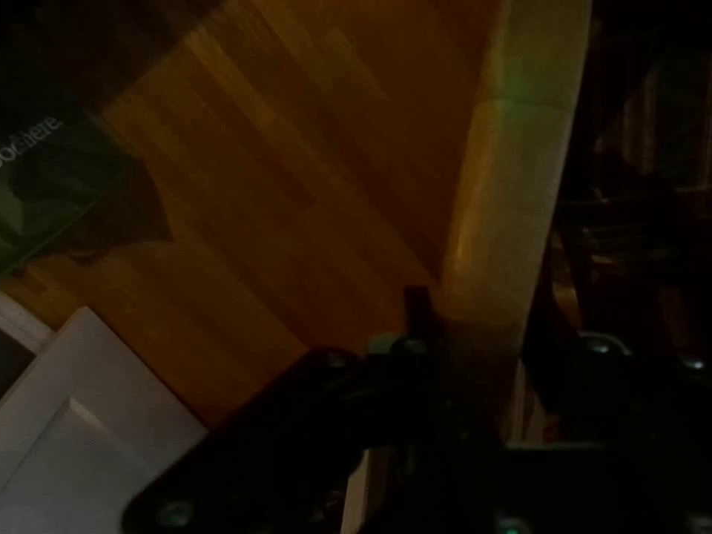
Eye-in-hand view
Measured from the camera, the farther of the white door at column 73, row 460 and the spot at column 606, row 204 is the white door at column 73, row 460.
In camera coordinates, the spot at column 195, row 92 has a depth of 1039 mm.
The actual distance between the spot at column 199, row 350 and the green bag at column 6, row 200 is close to 652 mm.
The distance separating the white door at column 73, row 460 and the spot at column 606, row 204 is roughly 1202 mm.
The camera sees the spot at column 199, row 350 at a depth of 1432 mm.
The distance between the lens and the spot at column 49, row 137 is 981 mm.
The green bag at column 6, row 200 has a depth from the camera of 886 mm.
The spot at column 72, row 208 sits 961 mm from the camera.
